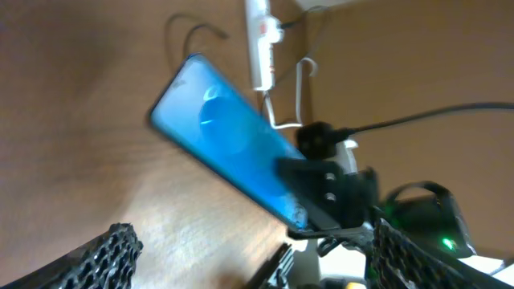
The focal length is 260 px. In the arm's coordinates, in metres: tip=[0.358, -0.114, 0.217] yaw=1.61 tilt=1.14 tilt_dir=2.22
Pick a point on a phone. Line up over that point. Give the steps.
Phone: at (204, 116)
Spot straight below the gripper: (1, 196)
Gap right in the image ≈ 0.053 m
Gap up in the image ≈ 0.061 m
Image right, in the arm's axes = (cos(yaw), sin(yaw)) = (cos(1.61), sin(1.61)) = (-0.039, 0.999)
Image up, in the arm's axes = (-sin(yaw), cos(yaw)) = (-0.999, -0.039)
Move = gap right × image right + gap up × image up = 0.053 × (-0.039, 0.999) + 0.061 × (-0.999, -0.039) = (-0.063, 0.051) m
Goal = tip + move = (0.358, -0.114) + (-0.063, 0.051) = (0.295, -0.063) m
Distance to move = √((-0.063)² + 0.051²) = 0.081 m
Lined up before the move (within 0.02 m)? 0.081 ≥ 0.02, so no
